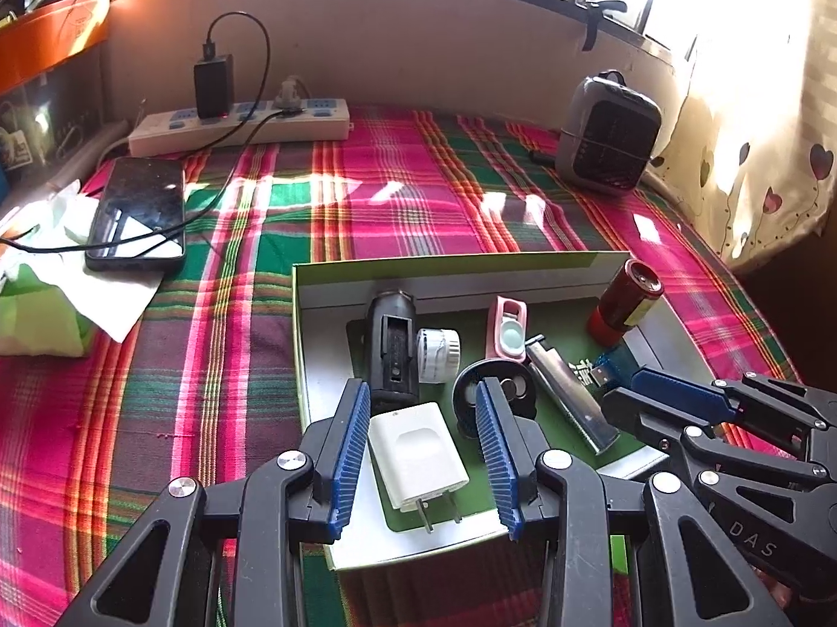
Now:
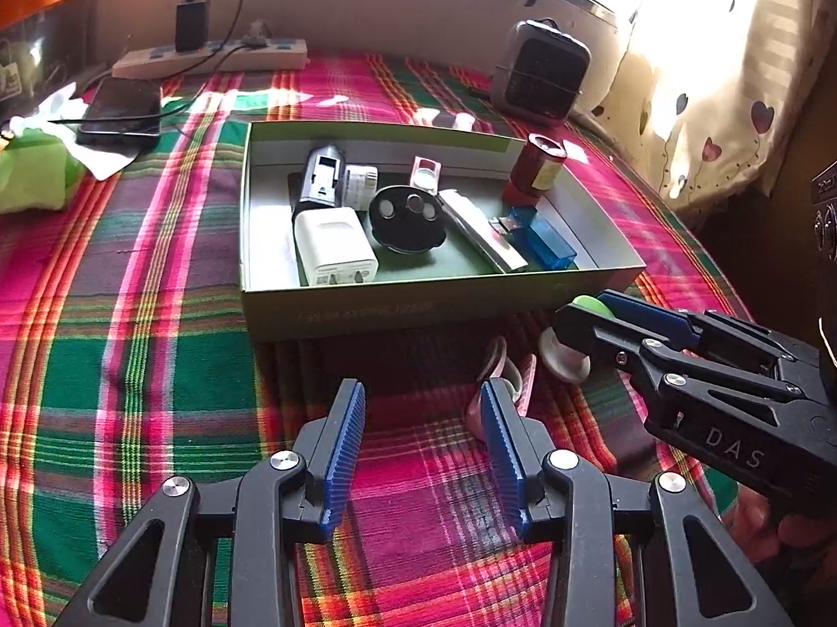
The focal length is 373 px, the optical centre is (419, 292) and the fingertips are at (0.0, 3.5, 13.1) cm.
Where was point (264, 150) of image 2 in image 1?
[315, 293]
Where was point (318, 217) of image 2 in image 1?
[396, 424]
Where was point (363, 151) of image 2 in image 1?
[434, 289]
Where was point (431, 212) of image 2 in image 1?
[522, 388]
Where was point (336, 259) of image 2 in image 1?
[424, 488]
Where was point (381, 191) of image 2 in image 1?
[466, 372]
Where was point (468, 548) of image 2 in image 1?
out of view
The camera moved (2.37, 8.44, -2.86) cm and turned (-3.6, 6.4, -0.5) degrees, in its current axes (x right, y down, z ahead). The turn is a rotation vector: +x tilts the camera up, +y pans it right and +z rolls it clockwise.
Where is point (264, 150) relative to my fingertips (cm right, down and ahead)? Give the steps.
Same point in image 1: (315, 293)
Lens distortion: too large to triangulate
Depth ≈ 22.4 cm
Right of the camera ≈ -10.5 cm
Down from the camera ≈ -9.6 cm
From the fingertips = (right, down, depth) - fingertips = (-10.5, -9.6, 22.4) - (0.0, 3.5, 13.1) = (-10.5, -13.1, 9.3) cm
Between the fingers? no
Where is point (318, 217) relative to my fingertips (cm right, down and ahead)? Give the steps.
Same point in image 1: (396, 424)
Lens distortion: small
With the camera's turn undone = (396, 424) rotated by (3.6, -6.4, 0.5) degrees = (354, 399)
Disparity in y = 399 - 217 = 182 px
Pixels from centre = 399 - 292 = 107 px
Depth = (focal length × move down - pixels from centre × move ahead) / disparity = (373 × 8.44 - 107 × (-2.86)) / 182 = (3148.12 - (-306.02)) / 182 = 3454.14 / 182 = 19.0 cm
Right of the camera ≈ -5.4 cm
Down from the camera ≈ -4.0 cm
From the fingertips = (right, down, depth) - fingertips = (-5.4, -4.0, 19.0) - (0.0, 3.5, 13.1) = (-5.4, -7.5, 5.9) cm
Between the fingers? no
